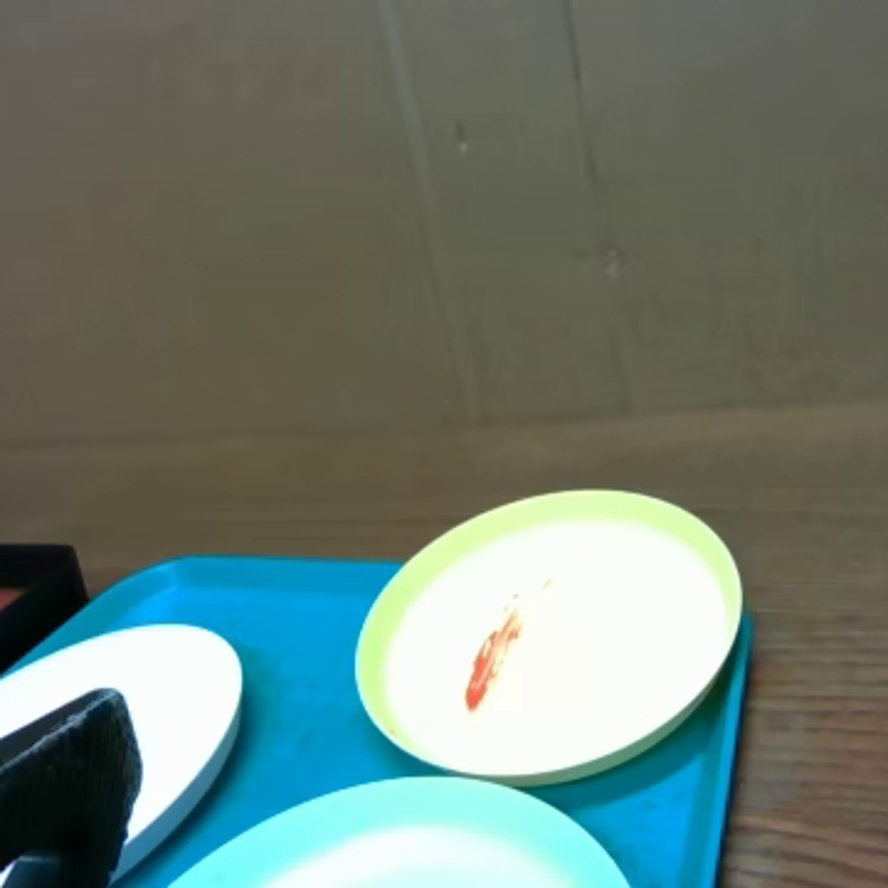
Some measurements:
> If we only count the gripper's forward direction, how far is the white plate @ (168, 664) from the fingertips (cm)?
27.3 centimeters
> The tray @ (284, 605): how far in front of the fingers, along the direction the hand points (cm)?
33.2 centimeters
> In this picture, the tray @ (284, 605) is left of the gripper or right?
Left
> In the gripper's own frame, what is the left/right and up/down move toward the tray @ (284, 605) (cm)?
14.4 centimeters to the left, then 22.5 centimeters down
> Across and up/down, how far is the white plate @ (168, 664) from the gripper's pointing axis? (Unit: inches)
7.5 inches to the left, then 8.7 inches down
